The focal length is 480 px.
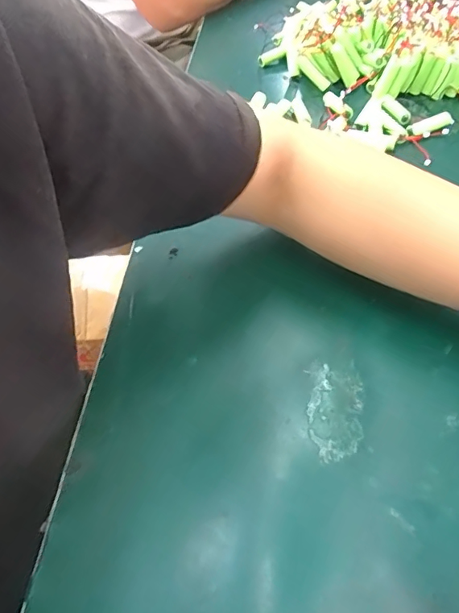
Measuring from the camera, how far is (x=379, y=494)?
26.4 cm

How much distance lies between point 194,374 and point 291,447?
8.1 centimetres

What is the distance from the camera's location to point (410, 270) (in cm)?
29.1

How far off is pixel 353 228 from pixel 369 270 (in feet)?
0.112

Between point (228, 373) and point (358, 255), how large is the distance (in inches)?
4.57

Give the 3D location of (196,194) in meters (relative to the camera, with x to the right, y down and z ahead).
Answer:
(-0.018, -0.064, 0.269)

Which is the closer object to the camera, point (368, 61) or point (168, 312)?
point (168, 312)

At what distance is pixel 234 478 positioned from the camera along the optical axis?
11.07 inches

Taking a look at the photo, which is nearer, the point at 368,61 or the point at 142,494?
the point at 142,494

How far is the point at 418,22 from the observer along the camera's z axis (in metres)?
0.536

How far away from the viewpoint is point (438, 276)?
0.281 metres

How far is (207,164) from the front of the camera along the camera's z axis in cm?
26.0

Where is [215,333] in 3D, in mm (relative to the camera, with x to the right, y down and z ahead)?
(-9, 18, 349)

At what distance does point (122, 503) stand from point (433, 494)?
0.169 m

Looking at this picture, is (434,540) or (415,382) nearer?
(434,540)

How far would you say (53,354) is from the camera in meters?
0.305

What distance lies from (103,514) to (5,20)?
245 millimetres

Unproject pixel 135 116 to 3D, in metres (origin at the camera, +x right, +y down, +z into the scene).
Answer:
(-0.046, -0.094, 0.229)

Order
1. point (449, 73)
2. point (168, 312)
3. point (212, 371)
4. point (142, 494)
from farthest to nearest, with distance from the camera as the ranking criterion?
point (449, 73), point (168, 312), point (212, 371), point (142, 494)

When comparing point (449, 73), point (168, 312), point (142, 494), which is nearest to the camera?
point (142, 494)

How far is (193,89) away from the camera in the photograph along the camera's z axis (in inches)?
10.21

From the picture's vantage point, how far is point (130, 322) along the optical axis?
0.357m

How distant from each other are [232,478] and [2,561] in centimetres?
16.2
